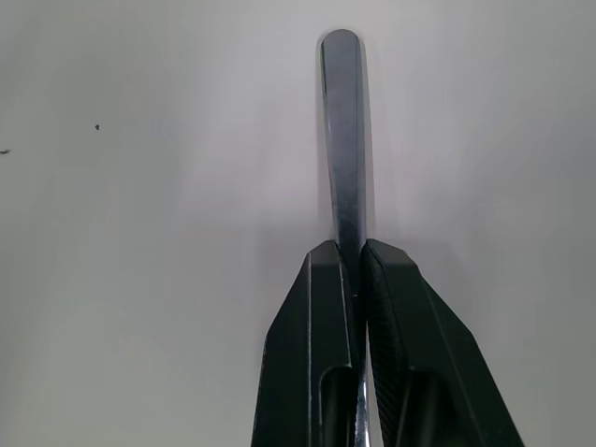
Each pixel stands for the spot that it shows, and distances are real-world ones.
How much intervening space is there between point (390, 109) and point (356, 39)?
2.2cm

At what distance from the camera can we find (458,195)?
0.337 ft

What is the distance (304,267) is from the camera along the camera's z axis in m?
0.078

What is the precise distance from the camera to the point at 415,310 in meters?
0.066

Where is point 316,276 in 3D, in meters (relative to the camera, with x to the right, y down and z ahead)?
(0.004, 0.011, 0.074)

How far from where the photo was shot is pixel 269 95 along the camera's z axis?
11.2cm

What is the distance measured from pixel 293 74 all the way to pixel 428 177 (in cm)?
5.1

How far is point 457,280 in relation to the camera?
3.82 inches

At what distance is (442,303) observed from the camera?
0.223 ft

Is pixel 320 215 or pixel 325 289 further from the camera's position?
pixel 320 215

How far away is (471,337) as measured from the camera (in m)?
0.064

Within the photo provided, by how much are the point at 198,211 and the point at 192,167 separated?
1.4 centimetres

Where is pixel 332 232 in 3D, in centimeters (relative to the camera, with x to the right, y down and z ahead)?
(1.0, 0.2, 10.2)

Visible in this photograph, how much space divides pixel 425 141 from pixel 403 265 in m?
0.047

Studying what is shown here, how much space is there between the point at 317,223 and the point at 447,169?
40mm

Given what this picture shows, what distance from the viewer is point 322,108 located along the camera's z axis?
10.9cm

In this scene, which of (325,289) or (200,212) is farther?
(200,212)

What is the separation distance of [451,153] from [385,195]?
24 mm

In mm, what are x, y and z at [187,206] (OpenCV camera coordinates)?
(-32, -5, 107)

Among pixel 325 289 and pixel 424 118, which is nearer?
pixel 325 289

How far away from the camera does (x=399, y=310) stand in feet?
0.216
